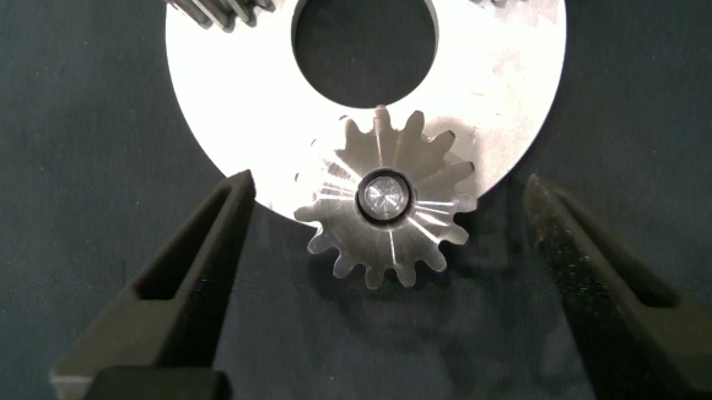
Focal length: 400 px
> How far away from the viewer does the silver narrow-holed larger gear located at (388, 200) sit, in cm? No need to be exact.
11 cm.
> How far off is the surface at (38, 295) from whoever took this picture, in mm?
147 mm.
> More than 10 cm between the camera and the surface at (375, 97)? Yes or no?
Yes.
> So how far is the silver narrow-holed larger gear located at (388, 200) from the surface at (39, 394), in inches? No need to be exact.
6 in.
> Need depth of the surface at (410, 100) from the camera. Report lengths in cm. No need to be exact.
13 cm.
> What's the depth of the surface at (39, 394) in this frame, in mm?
149 mm.
